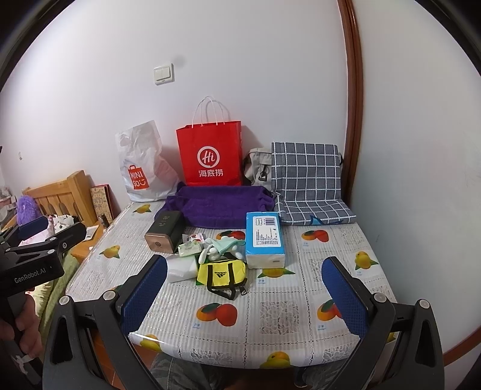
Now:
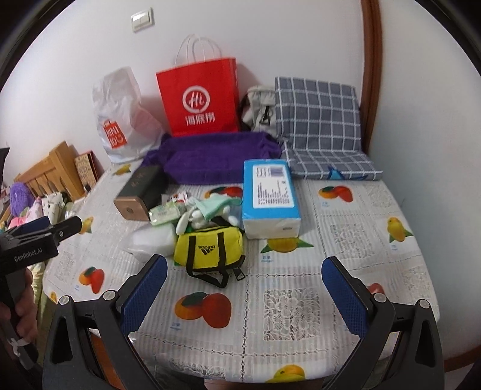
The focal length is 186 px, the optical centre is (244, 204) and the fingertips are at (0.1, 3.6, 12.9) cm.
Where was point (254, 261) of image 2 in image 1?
[253, 283]
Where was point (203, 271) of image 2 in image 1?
[218, 288]
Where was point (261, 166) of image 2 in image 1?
[259, 217]
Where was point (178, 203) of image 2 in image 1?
[199, 241]
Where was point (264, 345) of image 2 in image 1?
[260, 337]
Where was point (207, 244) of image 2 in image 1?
[220, 271]
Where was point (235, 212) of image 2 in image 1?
[240, 250]
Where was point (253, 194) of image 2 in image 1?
[253, 238]
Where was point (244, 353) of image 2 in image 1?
[246, 343]
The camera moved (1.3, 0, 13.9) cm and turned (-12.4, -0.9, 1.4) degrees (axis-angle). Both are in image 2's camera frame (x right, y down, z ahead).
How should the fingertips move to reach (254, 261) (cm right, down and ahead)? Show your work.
Same point in image 1: (253, 283)
Lens distortion: too large to triangulate
Estimated depth ≈ 27.8 cm
Right of the camera ≈ 1.6 cm
Down from the camera ≈ 8.9 cm
Offset = (right, down, depth) - fingertips = (1.6, 8.9, 27.8) - (0.1, 3.6, 12.9) = (1.5, 5.3, 14.9) cm
Would the fingertips close on that exact spot? no
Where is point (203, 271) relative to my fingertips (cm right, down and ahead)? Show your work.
Same point in image 1: (218, 288)
Lens distortion: too large to triangulate
Estimated depth ≈ 25.1 cm
Right of the camera ≈ -5.8 cm
Down from the camera ≈ 9.6 cm
Offset = (right, down, depth) - fingertips = (-5.8, 9.6, 25.1) - (0.1, 3.6, 12.9) = (-5.9, 6.0, 12.2) cm
Would the fingertips close on that exact spot? no
